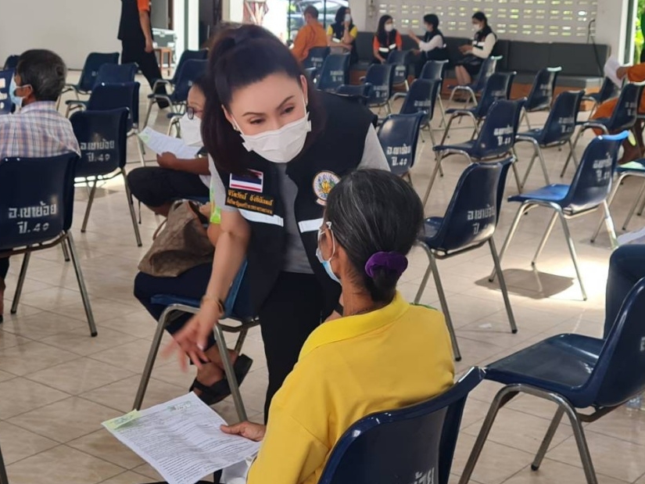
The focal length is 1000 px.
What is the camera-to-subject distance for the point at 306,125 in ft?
7.89

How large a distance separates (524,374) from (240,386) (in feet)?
4.75

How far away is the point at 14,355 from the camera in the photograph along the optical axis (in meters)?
3.99

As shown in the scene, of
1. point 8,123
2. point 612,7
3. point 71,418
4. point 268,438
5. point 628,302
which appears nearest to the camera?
point 268,438

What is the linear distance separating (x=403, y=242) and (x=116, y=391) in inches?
85.9

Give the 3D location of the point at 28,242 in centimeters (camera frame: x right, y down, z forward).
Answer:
(-116, 0, 397)

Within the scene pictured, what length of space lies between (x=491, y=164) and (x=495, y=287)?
1.10 m

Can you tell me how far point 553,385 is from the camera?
254 centimetres

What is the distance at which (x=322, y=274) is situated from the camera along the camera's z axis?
2.53 meters

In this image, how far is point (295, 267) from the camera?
101 inches

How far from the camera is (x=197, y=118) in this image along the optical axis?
470 centimetres

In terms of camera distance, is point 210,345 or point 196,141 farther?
point 196,141

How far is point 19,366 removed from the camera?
3.87 metres

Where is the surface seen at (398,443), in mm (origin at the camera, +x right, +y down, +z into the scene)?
(126, 335, 1657)

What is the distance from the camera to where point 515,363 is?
273 cm

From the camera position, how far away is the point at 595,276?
5.36 m

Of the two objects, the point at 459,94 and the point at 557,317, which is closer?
the point at 557,317

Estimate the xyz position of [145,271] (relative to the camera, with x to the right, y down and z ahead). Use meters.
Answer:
(-0.58, 0.10, 3.31)

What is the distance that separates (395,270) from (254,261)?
95 cm

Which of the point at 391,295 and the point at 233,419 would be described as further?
the point at 233,419

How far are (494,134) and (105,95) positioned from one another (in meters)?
2.72

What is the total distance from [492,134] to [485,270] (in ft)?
5.00

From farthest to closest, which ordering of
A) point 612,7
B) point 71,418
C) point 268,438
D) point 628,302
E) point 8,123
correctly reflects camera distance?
1. point 612,7
2. point 8,123
3. point 71,418
4. point 628,302
5. point 268,438
